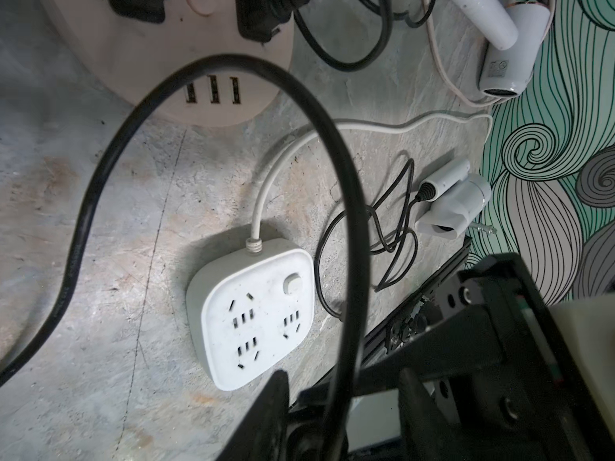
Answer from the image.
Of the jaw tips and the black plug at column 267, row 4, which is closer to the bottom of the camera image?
the jaw tips
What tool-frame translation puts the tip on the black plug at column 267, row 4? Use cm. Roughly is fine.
left: 3 cm; up: 12 cm; forward: 9 cm
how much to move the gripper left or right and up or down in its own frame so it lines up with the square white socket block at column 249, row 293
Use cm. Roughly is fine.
left: 7 cm; down: 4 cm
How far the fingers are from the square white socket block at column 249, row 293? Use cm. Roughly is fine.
12 cm
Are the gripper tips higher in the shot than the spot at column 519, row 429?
yes
